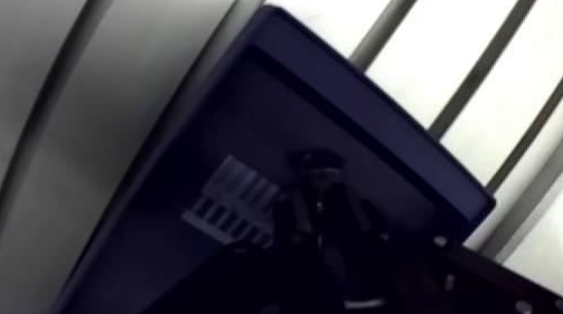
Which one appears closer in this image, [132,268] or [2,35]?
[2,35]

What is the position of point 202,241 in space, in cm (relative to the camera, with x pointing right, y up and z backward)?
(-3.5, -3.7, -18.3)

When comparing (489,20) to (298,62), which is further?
(489,20)

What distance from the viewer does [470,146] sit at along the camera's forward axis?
0.192m

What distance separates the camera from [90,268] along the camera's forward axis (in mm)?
174

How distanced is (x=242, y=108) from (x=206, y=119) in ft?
0.047

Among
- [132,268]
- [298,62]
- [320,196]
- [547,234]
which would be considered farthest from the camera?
[547,234]

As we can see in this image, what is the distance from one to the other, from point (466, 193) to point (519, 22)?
0.087 metres

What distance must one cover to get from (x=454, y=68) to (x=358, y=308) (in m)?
0.120

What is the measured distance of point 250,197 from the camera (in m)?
0.178

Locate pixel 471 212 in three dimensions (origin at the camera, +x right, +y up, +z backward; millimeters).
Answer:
(82, -23, -171)

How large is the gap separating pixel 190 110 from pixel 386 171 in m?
0.089

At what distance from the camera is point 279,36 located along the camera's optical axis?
134 millimetres

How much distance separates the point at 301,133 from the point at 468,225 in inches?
3.26

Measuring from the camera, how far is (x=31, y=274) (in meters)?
0.187

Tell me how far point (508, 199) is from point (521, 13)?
3.83 inches

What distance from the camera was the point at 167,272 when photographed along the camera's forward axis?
0.187 m

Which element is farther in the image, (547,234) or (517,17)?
(547,234)

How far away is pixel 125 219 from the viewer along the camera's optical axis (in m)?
0.173

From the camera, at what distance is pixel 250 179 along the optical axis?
0.175 m

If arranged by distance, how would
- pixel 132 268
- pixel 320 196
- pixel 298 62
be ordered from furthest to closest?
pixel 132 268, pixel 320 196, pixel 298 62

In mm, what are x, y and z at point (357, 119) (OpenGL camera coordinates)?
(27, 13, -148)

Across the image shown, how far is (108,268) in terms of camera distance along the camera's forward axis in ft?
0.598
